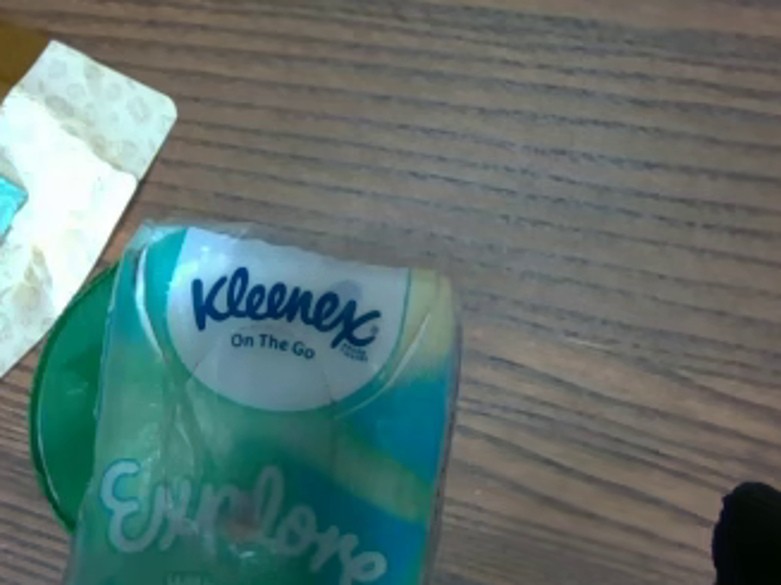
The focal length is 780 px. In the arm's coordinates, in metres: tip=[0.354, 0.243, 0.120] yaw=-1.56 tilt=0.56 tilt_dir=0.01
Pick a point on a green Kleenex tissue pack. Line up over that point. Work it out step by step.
Green Kleenex tissue pack: at (254, 540)
Going straight down, the gripper lands at: (345, 493)
Gap right in the picture ≈ -0.013 m
Gap up in the picture ≈ -0.007 m
Picture right, in the arm's axes = (cos(yaw), sin(yaw)) = (cos(-1.56), sin(-1.56)) = (0.011, -1.000)
Picture up, in the arm's axes = (-sin(yaw), cos(yaw)) = (1.000, 0.011)
Move = gap right × picture right + gap up × picture up = -0.013 × (0.011, -1.000) + (-0.007) × (1.000, 0.011) = (-0.007, 0.013) m
Target = tip + move = (0.354, 0.243) + (-0.007, 0.013) = (0.347, 0.256) m
Distance to move = √((-0.007)² + 0.013²) = 0.015 m
Already lined up (within 0.02 m)? 0.015 < 0.02, so yes
